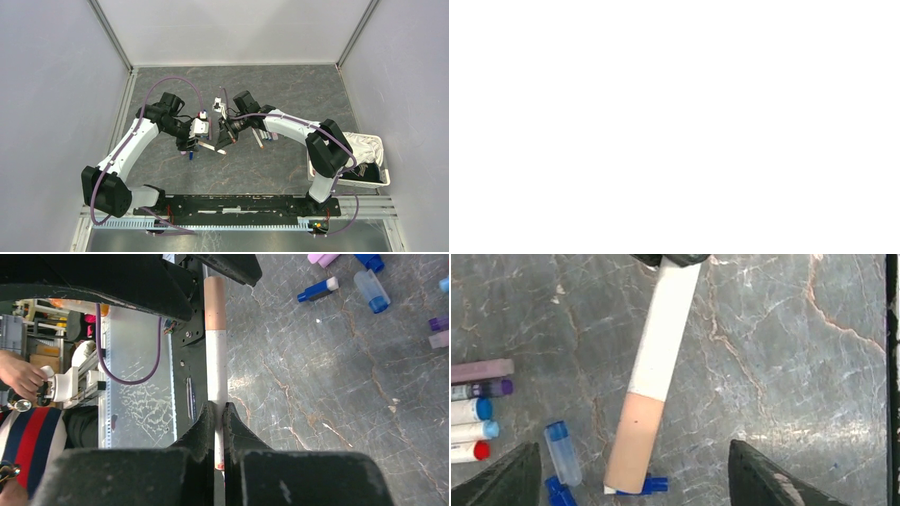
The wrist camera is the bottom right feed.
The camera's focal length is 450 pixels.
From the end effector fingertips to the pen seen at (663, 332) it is 40 mm.
